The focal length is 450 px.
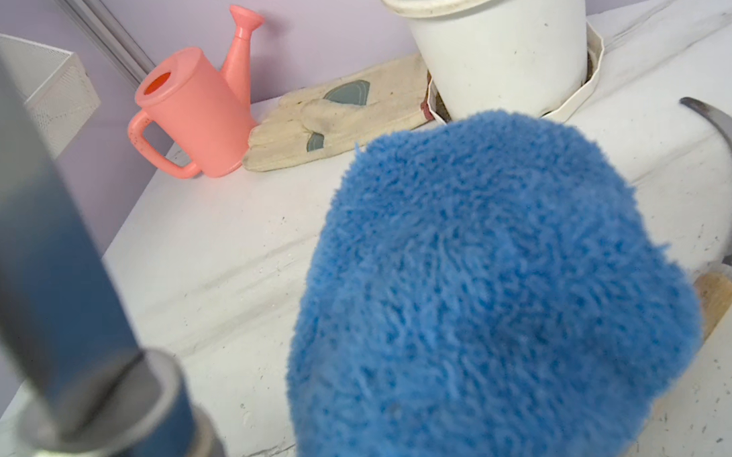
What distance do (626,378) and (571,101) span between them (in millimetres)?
370

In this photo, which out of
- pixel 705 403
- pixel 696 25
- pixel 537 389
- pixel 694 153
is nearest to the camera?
pixel 537 389

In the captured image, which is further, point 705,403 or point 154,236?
point 154,236

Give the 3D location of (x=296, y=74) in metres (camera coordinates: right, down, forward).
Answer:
(-0.096, -0.205, 0.670)

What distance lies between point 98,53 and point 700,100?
747mm

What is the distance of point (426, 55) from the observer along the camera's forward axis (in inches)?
15.15

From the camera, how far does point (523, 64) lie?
0.348 meters

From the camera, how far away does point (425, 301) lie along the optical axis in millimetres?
61

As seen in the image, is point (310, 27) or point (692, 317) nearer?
point (692, 317)

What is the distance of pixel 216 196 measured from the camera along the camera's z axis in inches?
23.06

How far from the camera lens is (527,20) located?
1.055 feet

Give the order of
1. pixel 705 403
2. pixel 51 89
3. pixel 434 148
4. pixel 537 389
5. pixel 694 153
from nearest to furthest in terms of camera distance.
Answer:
1. pixel 537 389
2. pixel 434 148
3. pixel 705 403
4. pixel 694 153
5. pixel 51 89

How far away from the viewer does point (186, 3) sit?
2.095 ft

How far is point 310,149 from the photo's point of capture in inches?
20.61

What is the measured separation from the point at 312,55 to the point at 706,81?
0.460 m

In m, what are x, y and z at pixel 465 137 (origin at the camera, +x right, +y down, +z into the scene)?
(0.019, -0.015, 0.082)

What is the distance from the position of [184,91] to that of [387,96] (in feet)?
0.753

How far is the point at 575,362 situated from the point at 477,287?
0.016 m

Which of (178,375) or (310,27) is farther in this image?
(310,27)

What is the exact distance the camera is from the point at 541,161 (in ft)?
0.249

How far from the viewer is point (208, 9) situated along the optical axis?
63.5 cm

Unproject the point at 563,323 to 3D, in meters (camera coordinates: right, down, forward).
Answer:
(0.028, 0.012, 0.060)

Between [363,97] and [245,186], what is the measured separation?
0.577 ft
